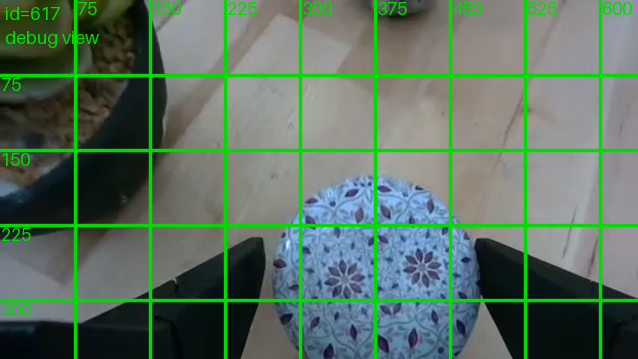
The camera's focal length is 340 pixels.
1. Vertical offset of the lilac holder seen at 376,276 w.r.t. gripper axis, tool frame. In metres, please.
0.003 down
